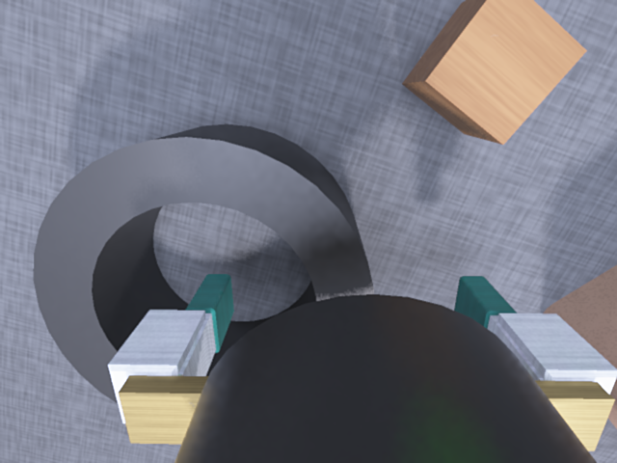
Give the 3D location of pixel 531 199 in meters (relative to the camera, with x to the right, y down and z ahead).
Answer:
(0.096, -0.014, 0.153)

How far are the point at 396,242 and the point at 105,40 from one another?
0.143 meters

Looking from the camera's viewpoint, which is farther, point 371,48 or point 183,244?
point 183,244

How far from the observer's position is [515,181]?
0.495 ft

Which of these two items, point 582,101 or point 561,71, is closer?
point 561,71

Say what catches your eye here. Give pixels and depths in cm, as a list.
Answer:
- cube (493, 66): 10.6 cm

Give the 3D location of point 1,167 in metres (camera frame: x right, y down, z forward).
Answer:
(-0.132, -0.028, 0.154)

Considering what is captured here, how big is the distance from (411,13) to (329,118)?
47 millimetres

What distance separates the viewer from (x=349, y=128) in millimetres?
145

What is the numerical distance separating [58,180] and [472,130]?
17.0cm

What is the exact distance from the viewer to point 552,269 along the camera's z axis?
0.165 meters

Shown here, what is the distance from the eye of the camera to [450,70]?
10.7 cm

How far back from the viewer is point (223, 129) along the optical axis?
0.126 meters

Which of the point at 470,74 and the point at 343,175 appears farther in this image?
the point at 343,175

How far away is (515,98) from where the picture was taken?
0.109m

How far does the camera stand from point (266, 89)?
0.140 m

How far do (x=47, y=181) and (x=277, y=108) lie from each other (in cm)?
10.6

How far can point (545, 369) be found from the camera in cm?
8.0
